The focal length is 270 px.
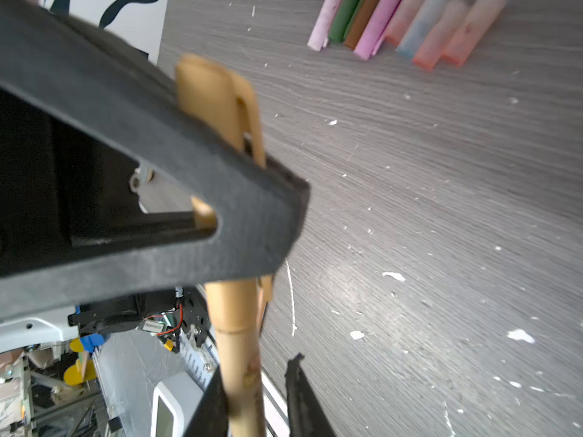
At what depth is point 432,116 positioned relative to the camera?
0.204 metres

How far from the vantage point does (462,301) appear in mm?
193

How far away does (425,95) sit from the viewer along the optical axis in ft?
0.676

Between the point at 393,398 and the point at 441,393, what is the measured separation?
1.45 inches

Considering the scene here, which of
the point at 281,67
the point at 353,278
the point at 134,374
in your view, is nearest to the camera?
the point at 353,278

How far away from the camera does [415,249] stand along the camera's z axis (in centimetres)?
21.0

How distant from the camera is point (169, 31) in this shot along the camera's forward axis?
44.1cm

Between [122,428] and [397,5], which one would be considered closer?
[397,5]

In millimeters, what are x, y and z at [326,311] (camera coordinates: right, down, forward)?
(32, 83, 257)

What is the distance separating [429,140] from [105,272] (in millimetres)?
215

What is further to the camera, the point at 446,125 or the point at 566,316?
the point at 446,125

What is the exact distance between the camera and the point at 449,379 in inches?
7.79

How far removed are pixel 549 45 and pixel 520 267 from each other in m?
0.119

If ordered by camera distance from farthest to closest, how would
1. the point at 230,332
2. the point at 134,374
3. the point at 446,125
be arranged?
the point at 134,374 > the point at 446,125 > the point at 230,332

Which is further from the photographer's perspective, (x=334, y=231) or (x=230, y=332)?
(x=334, y=231)

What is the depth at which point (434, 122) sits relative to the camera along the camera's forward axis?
20.3cm

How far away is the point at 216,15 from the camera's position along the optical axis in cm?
35.8

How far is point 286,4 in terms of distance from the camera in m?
0.284

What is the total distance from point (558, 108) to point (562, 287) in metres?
0.093

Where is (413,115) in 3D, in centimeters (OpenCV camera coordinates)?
(8.8, -7.1, 21.1)

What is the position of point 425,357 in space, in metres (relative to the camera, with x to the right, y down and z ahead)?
(0.097, 0.096, 0.207)

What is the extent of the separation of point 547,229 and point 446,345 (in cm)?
9.0

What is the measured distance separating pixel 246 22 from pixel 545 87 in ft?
0.956
